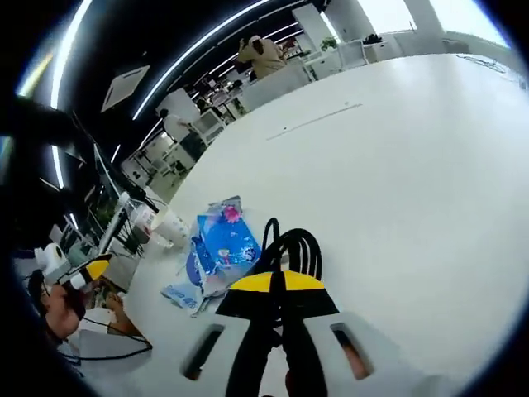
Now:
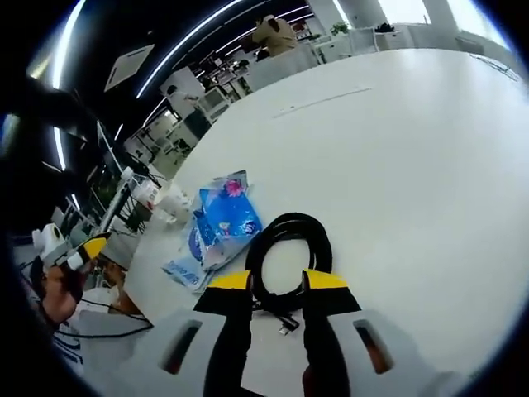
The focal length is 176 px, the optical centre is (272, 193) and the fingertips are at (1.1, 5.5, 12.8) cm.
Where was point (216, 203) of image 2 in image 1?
[215, 230]
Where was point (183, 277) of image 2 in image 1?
[181, 301]
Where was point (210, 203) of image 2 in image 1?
[208, 229]
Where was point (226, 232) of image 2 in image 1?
[226, 260]
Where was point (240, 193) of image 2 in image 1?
[238, 219]
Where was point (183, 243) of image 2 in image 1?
[181, 267]
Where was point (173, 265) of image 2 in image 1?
[172, 290]
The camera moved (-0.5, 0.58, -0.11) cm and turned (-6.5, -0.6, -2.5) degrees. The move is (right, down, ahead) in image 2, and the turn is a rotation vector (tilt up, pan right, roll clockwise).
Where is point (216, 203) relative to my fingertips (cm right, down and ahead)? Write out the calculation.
Same point in image 1: (215, 230)
Lens distortion: small
With the camera's turn undone = (215, 230) rotated by (6.5, 0.6, 2.5) degrees = (217, 207)
Parallax in y = 207 - 203 = 4 px, too small to triangulate
Estimated depth ≈ 26.2 cm
Right of the camera ≈ -8.7 cm
Down from the camera ≈ 1.6 cm
Offset = (right, down, depth) - fingertips = (-8.7, 1.6, 26.2) - (1.1, 5.5, 12.8) = (-9.8, -3.9, 13.4) cm
Between the fingers? no
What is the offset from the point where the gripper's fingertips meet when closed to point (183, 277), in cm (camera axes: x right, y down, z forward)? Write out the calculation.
Same point in image 1: (181, 301)
Lens distortion: too large to triangulate
Estimated depth ≈ 21.3 cm
Right of the camera ≈ -13.3 cm
Down from the camera ≈ 12.4 cm
Offset = (right, down, depth) - fingertips = (-13.3, 12.4, 21.3) - (1.1, 5.5, 12.8) = (-14.4, 6.9, 8.5) cm
Between the fingers? no
